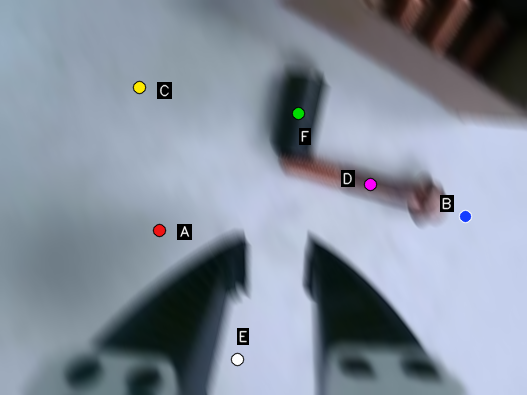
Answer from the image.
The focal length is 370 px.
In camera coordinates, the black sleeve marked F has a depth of 156 millimetres.
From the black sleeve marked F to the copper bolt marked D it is 46 millimetres.
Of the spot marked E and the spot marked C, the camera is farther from the spot marked E.
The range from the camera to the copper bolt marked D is 167 millimetres.
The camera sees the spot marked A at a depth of 185 millimetres.
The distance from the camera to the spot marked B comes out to 181 millimetres.
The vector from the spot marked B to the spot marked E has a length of 138 millimetres.
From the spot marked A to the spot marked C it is 68 millimetres.
